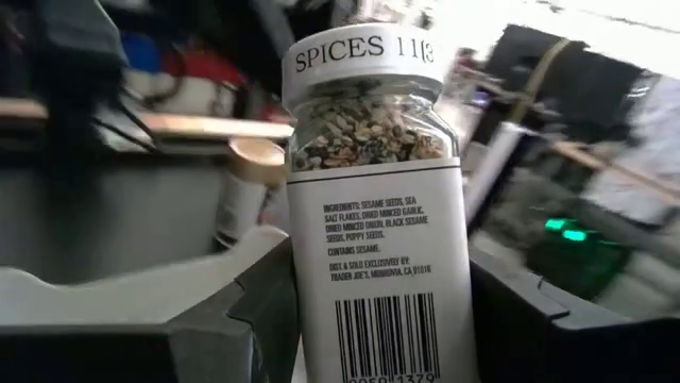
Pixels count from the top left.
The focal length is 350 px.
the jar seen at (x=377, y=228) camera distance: 7.9 centimetres
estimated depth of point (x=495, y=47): 277.5 centimetres
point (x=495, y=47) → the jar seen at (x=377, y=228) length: 319.3 centimetres
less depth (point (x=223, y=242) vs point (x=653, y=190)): point (x=223, y=242)
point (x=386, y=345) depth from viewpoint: 7.9 centimetres
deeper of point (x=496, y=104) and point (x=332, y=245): point (x=496, y=104)
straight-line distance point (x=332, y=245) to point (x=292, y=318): 2.3 centimetres
